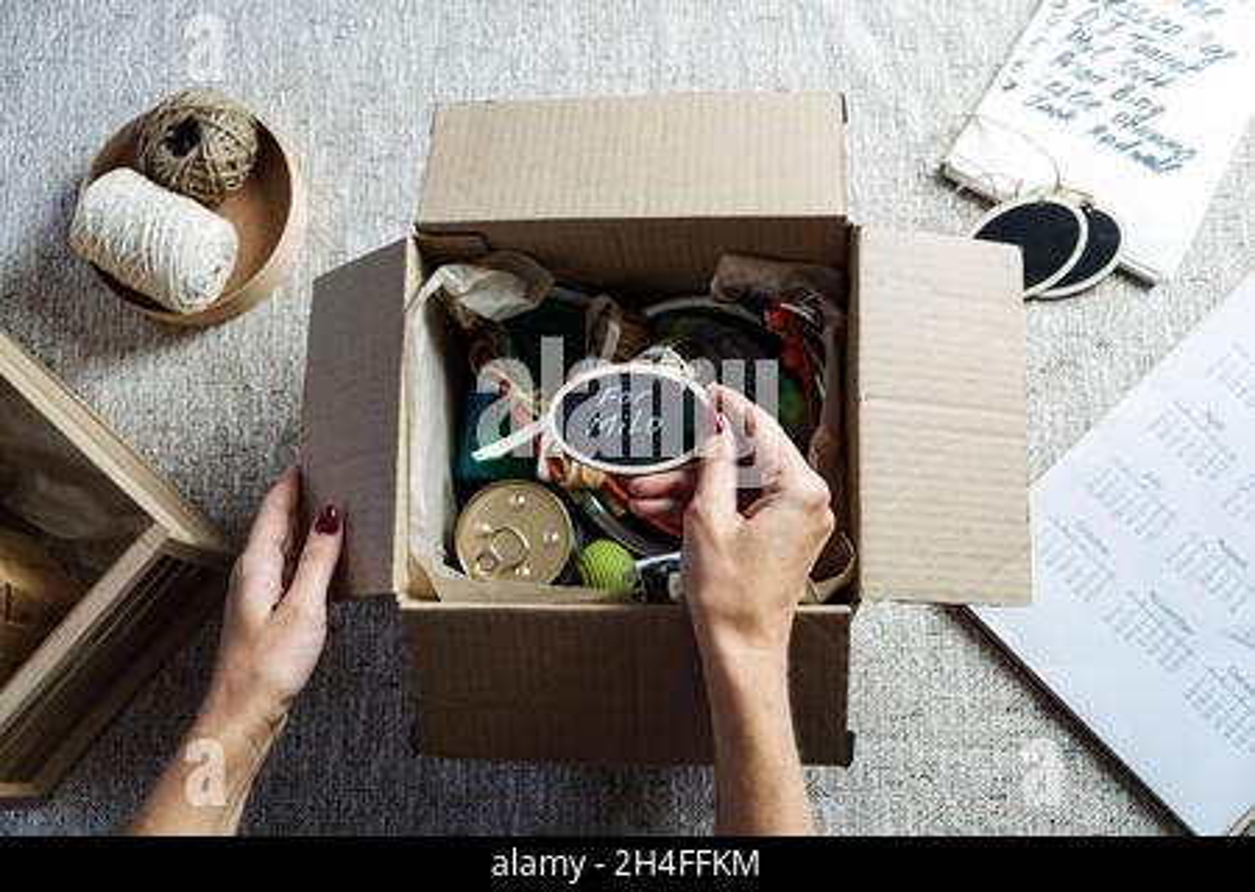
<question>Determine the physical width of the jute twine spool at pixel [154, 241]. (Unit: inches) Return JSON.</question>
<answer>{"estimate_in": 2.5}</answer>
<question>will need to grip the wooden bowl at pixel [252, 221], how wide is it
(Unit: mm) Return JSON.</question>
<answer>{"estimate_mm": 149}</answer>
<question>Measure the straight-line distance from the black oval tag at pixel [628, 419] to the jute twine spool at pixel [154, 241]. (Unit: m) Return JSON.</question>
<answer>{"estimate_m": 0.364}</answer>
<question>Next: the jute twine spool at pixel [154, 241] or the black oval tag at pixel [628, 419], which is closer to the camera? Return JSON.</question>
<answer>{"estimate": "black oval tag"}</answer>
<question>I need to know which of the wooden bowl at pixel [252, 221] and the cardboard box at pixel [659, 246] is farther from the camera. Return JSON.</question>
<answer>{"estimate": "wooden bowl"}</answer>
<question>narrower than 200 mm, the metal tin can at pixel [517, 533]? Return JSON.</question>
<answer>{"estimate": true}</answer>
